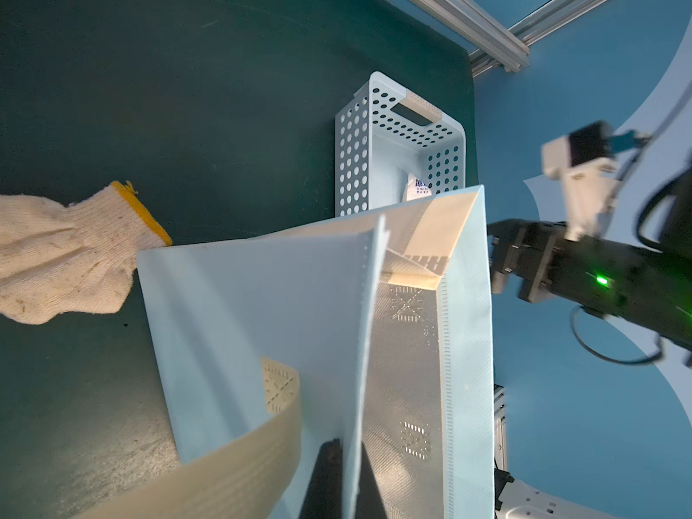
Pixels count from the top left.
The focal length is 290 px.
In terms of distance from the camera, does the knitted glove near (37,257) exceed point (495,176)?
No.
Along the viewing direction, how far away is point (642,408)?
~50.9 cm.
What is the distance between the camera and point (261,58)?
~35.2 cm.
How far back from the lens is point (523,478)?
~67.9 cm.
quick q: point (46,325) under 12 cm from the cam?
No.
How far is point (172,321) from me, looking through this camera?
~20.9 cm.
